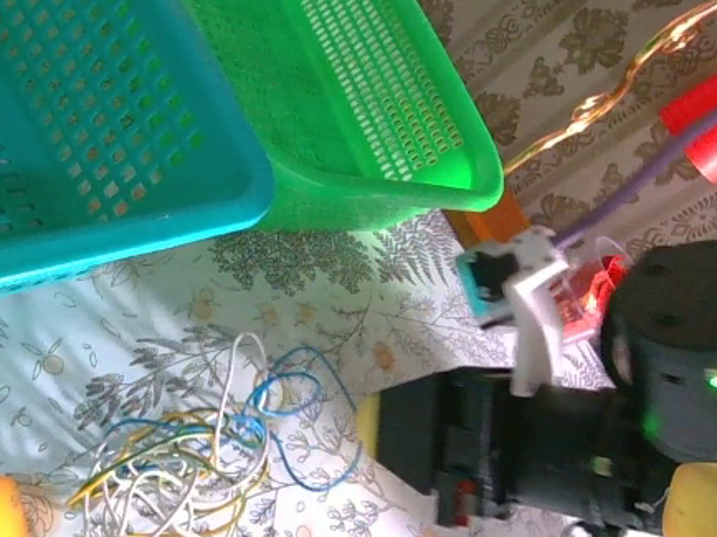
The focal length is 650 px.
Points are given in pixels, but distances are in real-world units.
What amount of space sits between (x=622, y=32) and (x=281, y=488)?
0.572 meters

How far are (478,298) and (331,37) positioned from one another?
34.2 centimetres

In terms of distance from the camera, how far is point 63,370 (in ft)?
0.919

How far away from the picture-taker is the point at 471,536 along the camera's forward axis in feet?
1.336

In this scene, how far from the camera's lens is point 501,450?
282 mm

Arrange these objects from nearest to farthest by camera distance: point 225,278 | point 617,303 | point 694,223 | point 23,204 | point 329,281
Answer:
point 617,303, point 23,204, point 225,278, point 329,281, point 694,223

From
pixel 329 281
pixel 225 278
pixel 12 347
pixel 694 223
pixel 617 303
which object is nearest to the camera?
pixel 617 303

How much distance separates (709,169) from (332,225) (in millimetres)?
360

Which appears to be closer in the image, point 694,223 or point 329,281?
point 329,281

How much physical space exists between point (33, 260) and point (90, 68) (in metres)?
0.159

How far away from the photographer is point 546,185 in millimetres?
734

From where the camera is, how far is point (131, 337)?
0.312 m

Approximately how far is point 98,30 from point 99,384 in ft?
0.546

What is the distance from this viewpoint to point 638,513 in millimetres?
258

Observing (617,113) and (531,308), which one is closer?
(531,308)

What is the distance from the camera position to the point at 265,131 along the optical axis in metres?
0.465

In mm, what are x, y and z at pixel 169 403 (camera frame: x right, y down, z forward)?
(-92, 66, 308)

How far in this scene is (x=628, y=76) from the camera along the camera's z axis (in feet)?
1.768

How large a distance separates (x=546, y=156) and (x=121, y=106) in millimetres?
539

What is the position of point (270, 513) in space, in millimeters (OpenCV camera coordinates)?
(-44, 121, 316)

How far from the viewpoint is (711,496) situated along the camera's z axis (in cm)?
8.5

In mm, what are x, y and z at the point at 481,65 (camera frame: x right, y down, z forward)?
(141, -234, 748)

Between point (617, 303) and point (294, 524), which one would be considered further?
point (294, 524)
